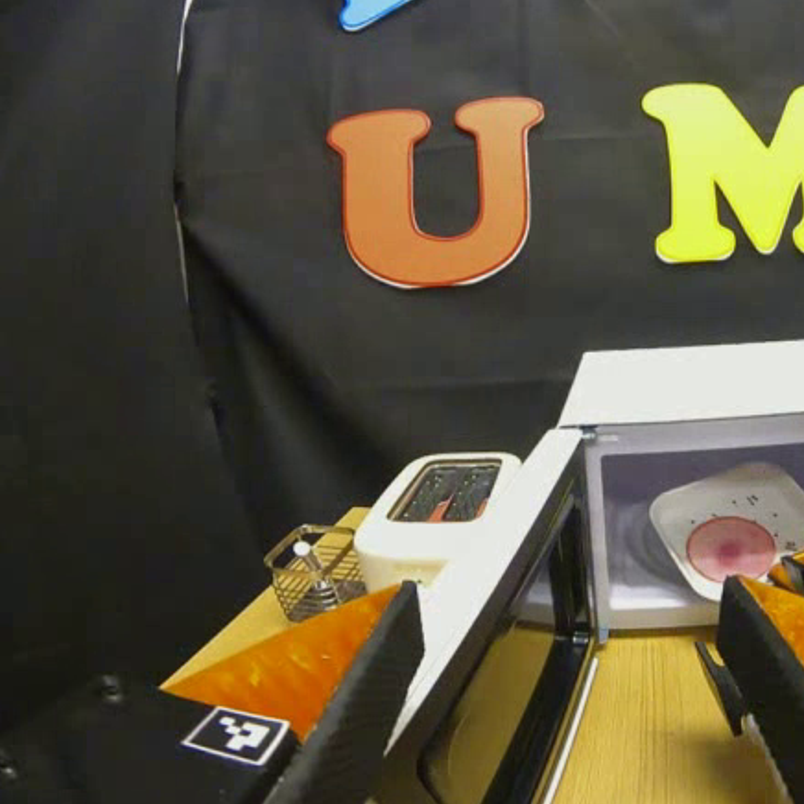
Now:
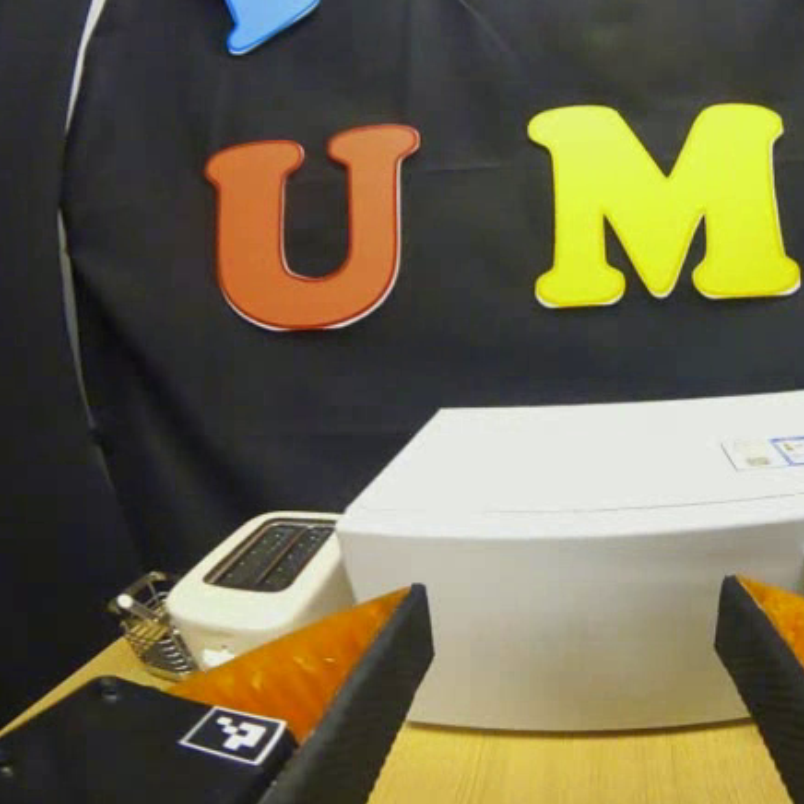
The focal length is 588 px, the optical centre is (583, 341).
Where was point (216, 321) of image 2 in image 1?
[343, 281]
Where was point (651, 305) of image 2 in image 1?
[758, 260]
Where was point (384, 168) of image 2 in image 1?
[511, 137]
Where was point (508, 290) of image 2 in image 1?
[628, 247]
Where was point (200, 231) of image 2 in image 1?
[324, 195]
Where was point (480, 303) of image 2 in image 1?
[603, 260]
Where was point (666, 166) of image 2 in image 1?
[766, 139]
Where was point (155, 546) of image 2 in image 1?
[268, 508]
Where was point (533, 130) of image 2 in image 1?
[647, 104]
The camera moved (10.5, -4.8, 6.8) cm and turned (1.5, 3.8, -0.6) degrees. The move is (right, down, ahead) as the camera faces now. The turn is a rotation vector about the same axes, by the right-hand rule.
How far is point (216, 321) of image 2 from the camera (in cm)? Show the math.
Same point in image 1: (343, 281)
Lens distortion: too large to triangulate
Depth: about 66.7 cm
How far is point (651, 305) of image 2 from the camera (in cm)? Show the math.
Same point in image 1: (758, 260)
Lens distortion: too large to triangulate
Depth: about 72.5 cm
